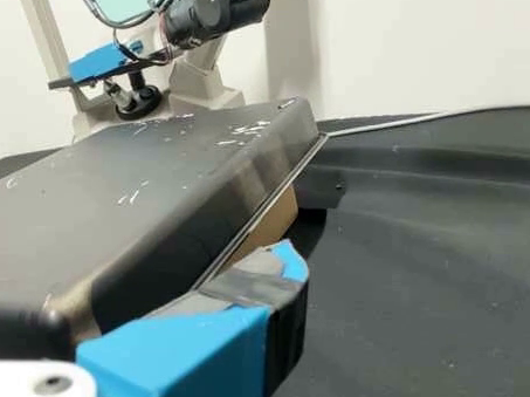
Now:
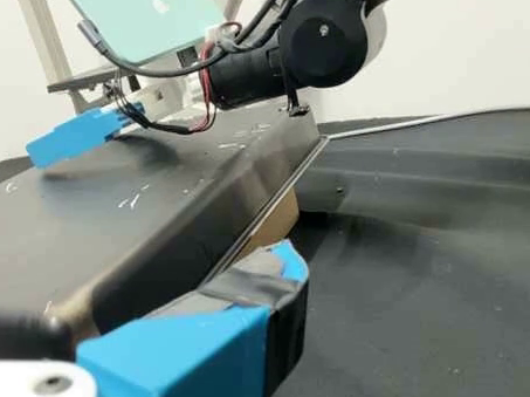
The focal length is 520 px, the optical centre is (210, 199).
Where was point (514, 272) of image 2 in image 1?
[511, 268]
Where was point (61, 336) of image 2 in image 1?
[60, 329]
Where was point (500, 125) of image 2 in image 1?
[499, 124]
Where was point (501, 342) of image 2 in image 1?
[498, 338]
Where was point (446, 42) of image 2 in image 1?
[446, 41]
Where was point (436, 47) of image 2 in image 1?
[436, 45]
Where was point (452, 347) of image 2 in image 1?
[449, 342]
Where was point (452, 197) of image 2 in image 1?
[450, 194]
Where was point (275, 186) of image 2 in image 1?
[274, 183]
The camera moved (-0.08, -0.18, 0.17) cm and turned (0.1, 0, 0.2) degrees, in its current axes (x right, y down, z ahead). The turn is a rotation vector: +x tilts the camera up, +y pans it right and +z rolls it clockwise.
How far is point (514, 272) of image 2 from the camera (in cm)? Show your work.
Same point in image 1: (511, 268)
Lens distortion: too large to triangulate
Depth by eye: about 35.1 cm
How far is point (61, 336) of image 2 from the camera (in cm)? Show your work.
Same point in image 1: (60, 329)
Lens distortion: small
With the camera's turn undone = (60, 329) rotated by (-0.1, 0, -0.2) degrees = (60, 330)
Shift in y = 330 - 336 = -6 px, too small to triangulate
Depth by eye: about 21.6 cm
